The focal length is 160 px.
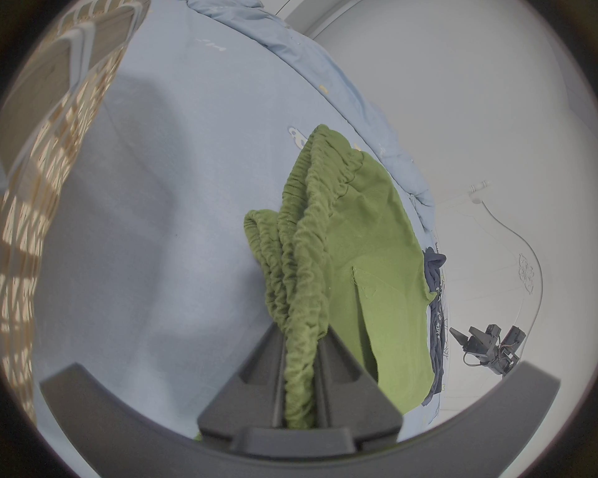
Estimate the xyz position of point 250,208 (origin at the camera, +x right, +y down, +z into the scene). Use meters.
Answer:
(-0.033, -0.021, 0.106)

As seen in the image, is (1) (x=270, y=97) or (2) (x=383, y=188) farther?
(1) (x=270, y=97)

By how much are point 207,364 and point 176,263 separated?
0.178 ft

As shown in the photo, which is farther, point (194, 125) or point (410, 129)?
point (410, 129)

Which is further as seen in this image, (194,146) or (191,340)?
(194,146)

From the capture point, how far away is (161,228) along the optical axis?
0.067 m

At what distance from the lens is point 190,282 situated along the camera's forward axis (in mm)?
71

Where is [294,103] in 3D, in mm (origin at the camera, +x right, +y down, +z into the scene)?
(-7, -200, 195)

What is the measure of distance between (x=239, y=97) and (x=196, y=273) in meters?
0.174

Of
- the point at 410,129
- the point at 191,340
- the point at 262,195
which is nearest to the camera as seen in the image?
the point at 191,340

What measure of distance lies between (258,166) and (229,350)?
5.05 inches

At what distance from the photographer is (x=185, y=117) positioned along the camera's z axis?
0.086 metres

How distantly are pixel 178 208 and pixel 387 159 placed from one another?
0.550 metres

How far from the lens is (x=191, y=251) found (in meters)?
0.075

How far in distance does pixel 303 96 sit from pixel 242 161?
23.3cm

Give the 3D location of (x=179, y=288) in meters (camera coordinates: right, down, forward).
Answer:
(-0.059, 0.024, 0.066)

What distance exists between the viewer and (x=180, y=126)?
8.3cm

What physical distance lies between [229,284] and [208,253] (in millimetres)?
21

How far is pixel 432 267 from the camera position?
1.520 feet

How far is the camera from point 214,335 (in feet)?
0.229

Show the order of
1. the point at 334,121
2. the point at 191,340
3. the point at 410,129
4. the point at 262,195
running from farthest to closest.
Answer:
the point at 410,129, the point at 334,121, the point at 262,195, the point at 191,340

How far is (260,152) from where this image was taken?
12.6cm

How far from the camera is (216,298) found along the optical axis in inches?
3.03
